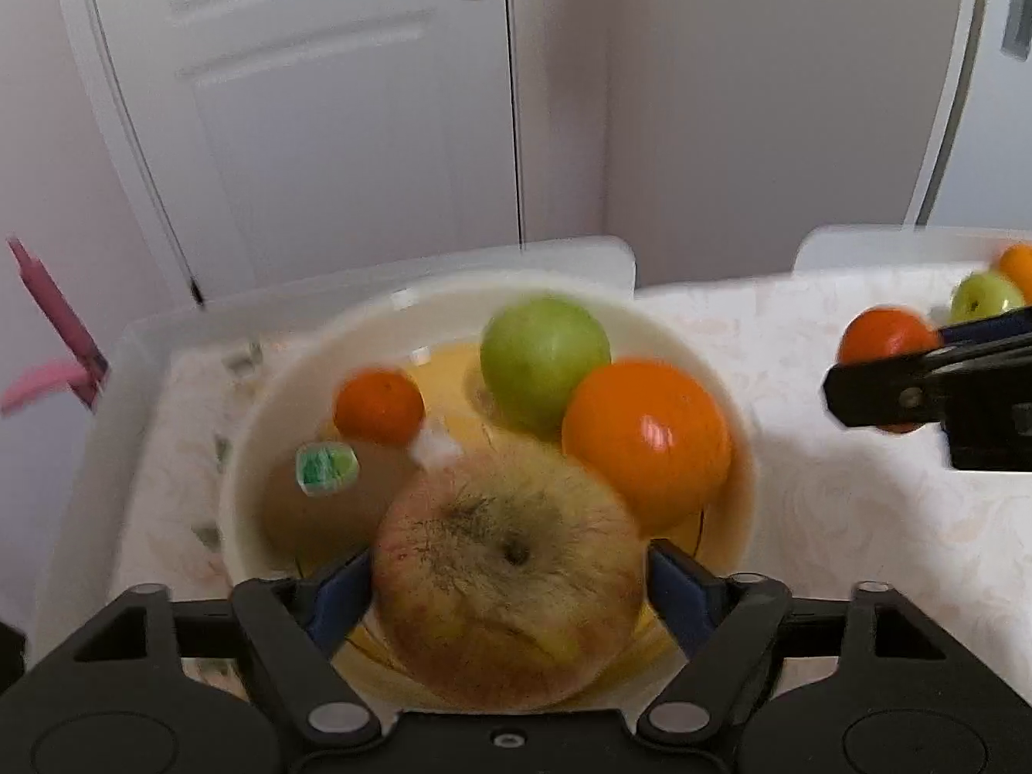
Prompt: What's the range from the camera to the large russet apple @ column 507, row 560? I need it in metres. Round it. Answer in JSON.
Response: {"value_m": 0.12}

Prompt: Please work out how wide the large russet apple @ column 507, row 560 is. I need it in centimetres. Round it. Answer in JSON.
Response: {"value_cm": 6}

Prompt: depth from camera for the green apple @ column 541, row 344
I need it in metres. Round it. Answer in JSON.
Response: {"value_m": 0.21}

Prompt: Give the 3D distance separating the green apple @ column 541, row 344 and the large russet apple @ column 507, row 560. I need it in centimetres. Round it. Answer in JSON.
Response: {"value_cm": 11}

